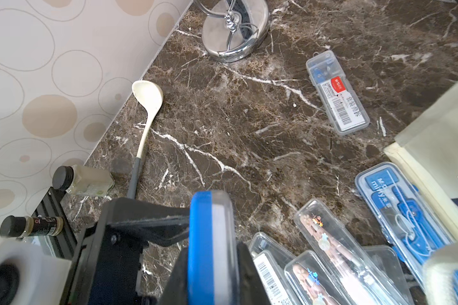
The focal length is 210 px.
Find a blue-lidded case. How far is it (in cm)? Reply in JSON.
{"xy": [213, 288], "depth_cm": 6.7}
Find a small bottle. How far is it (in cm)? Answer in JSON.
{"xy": [83, 180], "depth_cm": 41.6}
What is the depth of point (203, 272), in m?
0.07
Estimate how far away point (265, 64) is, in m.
0.40
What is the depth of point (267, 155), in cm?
34.7
